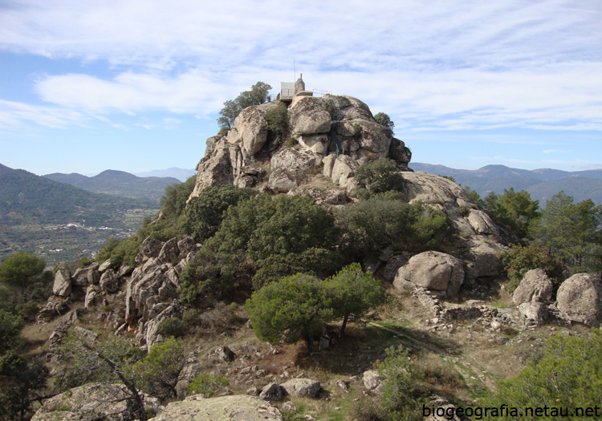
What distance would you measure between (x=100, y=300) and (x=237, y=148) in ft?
79.6

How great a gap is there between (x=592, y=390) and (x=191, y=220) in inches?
1217

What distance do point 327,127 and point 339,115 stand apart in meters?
5.06

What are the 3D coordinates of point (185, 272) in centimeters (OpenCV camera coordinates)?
(-848, 452, 2469)

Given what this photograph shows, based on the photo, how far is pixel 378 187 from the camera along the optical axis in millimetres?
32812

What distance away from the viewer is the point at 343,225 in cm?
2744

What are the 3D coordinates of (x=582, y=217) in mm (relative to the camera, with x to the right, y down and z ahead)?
(26643, 684, 31984)

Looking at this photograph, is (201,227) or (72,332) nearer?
(72,332)

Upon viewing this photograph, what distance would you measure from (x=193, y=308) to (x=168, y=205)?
27782 millimetres

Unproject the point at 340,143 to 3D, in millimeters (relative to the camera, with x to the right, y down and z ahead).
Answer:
(4790, -8032, 40719)

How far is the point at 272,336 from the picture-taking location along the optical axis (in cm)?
1672

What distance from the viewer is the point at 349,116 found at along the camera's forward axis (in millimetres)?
44875

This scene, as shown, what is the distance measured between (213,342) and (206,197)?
637 inches

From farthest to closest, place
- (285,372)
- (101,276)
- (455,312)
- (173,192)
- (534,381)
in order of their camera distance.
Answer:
(173,192) > (101,276) > (455,312) > (285,372) > (534,381)

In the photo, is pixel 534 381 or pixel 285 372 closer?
pixel 534 381

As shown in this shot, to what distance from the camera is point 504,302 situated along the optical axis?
884 inches

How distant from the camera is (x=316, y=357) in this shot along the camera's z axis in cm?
1778

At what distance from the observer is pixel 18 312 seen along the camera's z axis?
30.7 meters

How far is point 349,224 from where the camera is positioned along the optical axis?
88.0 feet

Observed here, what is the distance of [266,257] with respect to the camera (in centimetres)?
2459

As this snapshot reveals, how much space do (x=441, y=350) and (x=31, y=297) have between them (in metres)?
38.2

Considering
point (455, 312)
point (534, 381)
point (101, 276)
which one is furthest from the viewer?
point (101, 276)

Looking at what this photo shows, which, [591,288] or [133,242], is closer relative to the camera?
[591,288]
